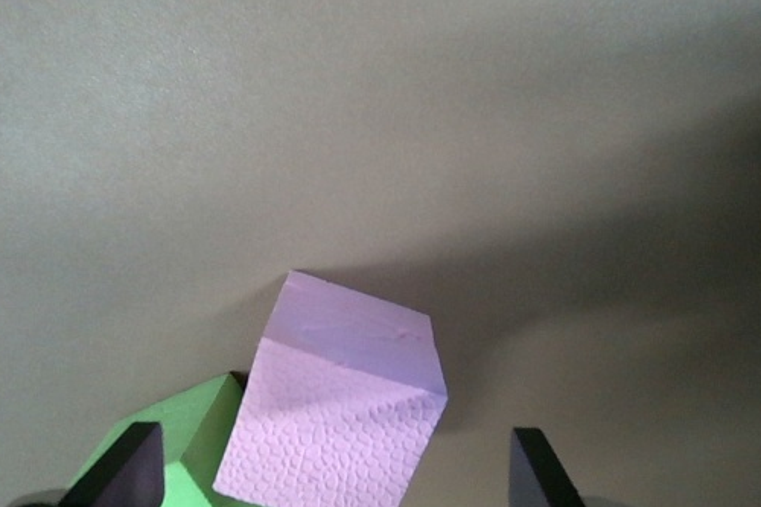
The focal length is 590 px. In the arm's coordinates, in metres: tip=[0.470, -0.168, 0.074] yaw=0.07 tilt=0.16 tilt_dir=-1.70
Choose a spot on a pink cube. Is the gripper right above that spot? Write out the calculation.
Pink cube: at (331, 422)
Spot straight below the gripper: (342, 423)
Error right in the picture ≈ -0.003 m
Error up in the picture ≈ 0.001 m
Picture right, in the arm's axes = (cos(yaw), sin(yaw)) = (cos(0.07), sin(0.07)) = (0.998, 0.070)
Picture up, in the arm's axes = (-sin(yaw), cos(yaw)) = (-0.070, 0.998)
Move = error right × picture right + error up × picture up = -0.003 × (0.998, 0.070) + 0.001 × (-0.070, 0.998) = (-0.003, 0.001) m
Goal = tip + move = (0.470, -0.168) + (-0.003, 0.001) = (0.467, -0.167) m
Length of the move = √((-0.003)² + 0.001²) = 0.003 m
Lined up (within 0.02 m)? 0.003 < 0.02, so yes
